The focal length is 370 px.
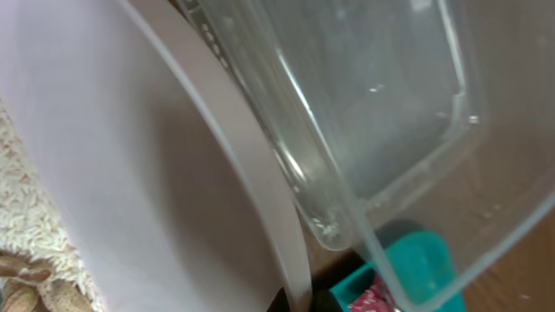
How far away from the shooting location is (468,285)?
1.258ft

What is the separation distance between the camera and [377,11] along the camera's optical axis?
0.860 feet

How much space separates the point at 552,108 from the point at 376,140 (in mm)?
125

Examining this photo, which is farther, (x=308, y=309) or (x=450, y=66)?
(x=450, y=66)

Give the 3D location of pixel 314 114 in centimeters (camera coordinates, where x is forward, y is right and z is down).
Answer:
(26.3, 2.7, -3.0)

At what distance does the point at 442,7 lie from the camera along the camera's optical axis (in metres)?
0.28

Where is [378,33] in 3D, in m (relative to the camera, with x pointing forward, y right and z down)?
(0.266, 0.074, -0.089)

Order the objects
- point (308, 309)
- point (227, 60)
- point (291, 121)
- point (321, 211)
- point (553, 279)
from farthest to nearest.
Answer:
point (553, 279)
point (321, 211)
point (291, 121)
point (227, 60)
point (308, 309)

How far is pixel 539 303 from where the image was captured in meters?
0.45

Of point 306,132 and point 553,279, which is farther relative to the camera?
point 553,279

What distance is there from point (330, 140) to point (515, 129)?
0.511ft

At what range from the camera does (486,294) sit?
15.69 inches

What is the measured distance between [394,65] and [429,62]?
35 mm

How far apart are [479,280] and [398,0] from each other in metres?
0.31

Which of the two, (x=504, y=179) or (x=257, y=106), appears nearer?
(x=257, y=106)

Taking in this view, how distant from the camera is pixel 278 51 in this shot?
0.798ft

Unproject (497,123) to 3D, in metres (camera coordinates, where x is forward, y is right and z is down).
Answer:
(0.302, 0.189, -0.028)

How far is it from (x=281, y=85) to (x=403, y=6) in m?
0.11

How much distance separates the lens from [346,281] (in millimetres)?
300

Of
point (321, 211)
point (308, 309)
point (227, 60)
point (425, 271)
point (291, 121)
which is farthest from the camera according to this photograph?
point (425, 271)

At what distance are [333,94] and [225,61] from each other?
0.08 m

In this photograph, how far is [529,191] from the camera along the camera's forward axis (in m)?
0.24

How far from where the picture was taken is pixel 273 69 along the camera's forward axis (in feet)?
0.80
